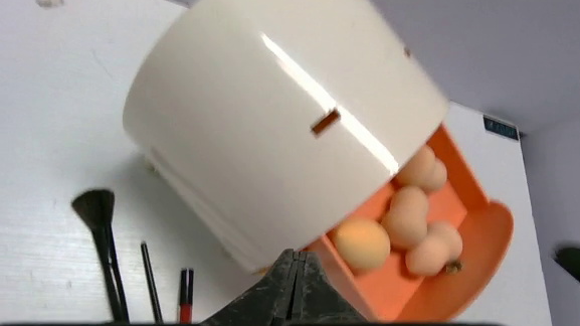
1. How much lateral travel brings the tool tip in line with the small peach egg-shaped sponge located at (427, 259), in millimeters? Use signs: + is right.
101
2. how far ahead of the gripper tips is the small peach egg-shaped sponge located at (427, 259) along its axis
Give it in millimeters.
102
